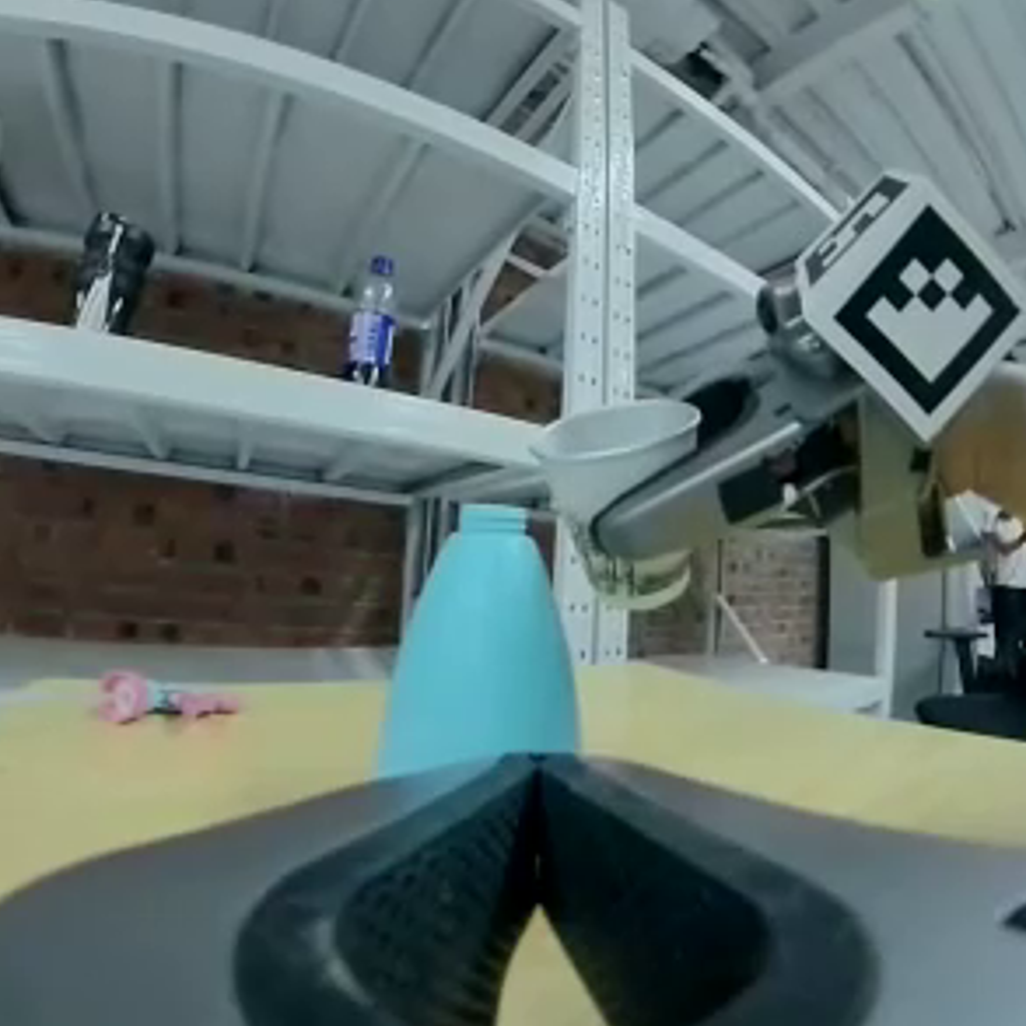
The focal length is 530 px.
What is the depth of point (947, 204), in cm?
13.6
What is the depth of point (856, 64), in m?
1.623
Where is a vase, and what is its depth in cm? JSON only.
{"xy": [481, 642], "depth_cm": 17.9}
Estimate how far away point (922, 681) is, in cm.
173.5
